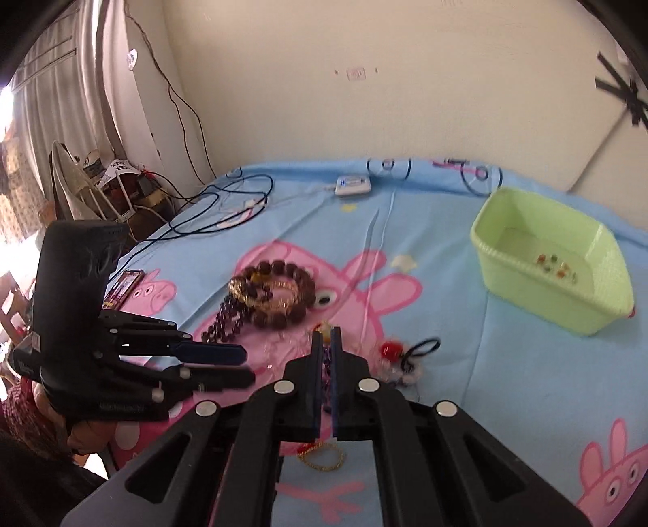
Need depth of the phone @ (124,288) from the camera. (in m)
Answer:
0.33 m
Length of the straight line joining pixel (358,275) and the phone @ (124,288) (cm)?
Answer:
40 cm
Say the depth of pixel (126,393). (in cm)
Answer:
9 cm
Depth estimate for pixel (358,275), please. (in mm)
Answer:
248 mm
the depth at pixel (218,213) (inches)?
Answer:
19 in
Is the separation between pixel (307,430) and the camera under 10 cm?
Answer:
yes
